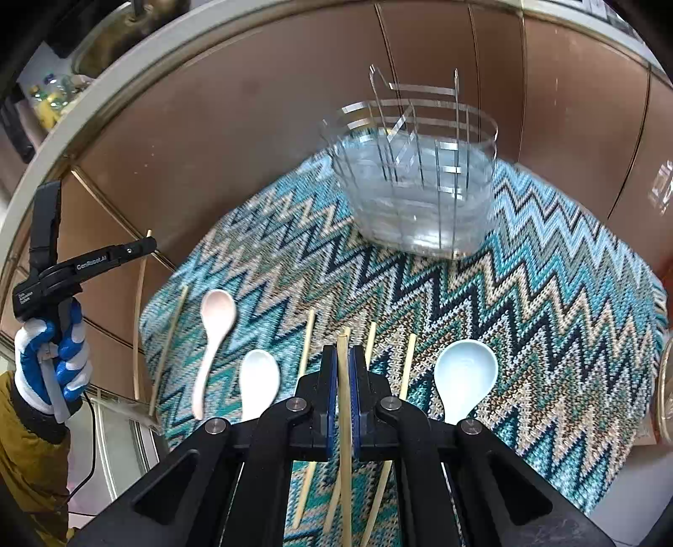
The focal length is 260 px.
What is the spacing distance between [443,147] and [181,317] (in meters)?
0.368

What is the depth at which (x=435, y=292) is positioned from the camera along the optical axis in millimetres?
234

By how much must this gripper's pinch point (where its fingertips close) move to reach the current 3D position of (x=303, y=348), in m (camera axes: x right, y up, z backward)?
(-0.037, -0.021, -0.106)

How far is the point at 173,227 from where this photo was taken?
15.05 inches

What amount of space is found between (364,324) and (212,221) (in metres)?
0.353

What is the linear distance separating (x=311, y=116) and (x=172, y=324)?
400 millimetres

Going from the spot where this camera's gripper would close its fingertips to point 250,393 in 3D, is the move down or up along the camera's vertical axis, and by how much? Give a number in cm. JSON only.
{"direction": "down", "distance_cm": 6.4}

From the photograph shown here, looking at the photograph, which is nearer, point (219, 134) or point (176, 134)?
point (176, 134)

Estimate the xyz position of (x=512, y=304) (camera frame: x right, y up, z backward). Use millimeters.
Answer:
(158, -16, -204)

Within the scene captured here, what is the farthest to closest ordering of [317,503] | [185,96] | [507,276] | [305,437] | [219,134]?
[219,134] > [185,96] > [507,276] > [317,503] > [305,437]

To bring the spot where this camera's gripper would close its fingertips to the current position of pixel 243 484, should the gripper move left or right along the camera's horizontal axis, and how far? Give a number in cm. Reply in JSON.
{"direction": "left", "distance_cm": 2.3}

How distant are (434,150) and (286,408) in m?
0.206

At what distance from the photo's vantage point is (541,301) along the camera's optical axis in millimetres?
194

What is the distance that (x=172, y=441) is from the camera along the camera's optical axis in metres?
0.215

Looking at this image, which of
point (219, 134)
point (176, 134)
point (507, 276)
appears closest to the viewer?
point (507, 276)

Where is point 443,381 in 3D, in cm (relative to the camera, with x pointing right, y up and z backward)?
(7.8, -7.4, -18.0)

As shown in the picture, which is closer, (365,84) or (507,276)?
(507,276)

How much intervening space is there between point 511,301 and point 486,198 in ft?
0.321

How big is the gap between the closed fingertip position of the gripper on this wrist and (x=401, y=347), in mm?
101

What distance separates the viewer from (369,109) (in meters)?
0.415

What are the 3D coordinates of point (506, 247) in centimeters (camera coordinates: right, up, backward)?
(17.6, 4.2, -23.6)

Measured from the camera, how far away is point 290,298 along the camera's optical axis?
10.82 inches

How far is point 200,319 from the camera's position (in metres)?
0.296

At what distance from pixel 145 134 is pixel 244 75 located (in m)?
0.173

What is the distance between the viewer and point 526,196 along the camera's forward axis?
0.261 meters

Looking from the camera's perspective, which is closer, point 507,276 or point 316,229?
point 507,276

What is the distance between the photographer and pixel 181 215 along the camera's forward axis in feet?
1.240
